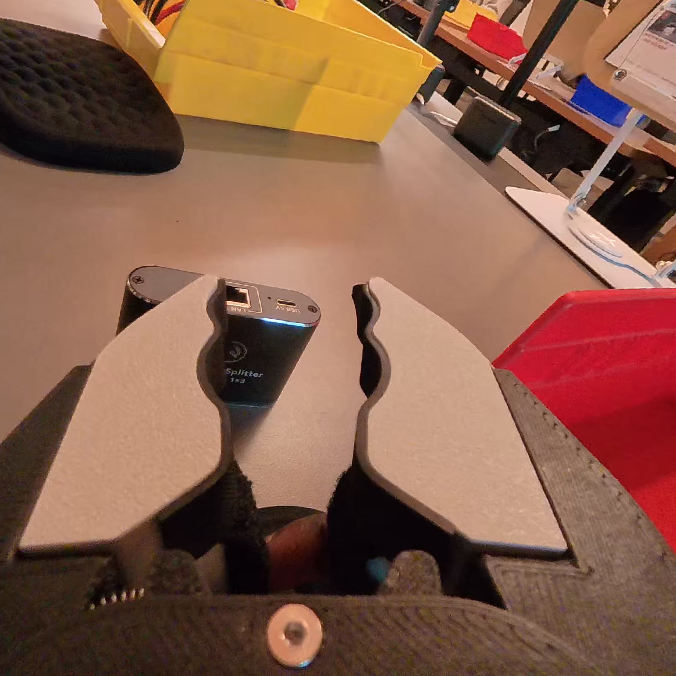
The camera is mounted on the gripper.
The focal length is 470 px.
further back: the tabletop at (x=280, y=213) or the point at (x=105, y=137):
tabletop at (x=280, y=213)
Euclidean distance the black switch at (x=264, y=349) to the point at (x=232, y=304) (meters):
0.025
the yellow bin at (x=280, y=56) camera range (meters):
0.376
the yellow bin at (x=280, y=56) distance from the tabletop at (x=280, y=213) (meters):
0.150
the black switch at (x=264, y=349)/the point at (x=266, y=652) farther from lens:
black switch at (x=264, y=349)
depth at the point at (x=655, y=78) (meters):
0.518
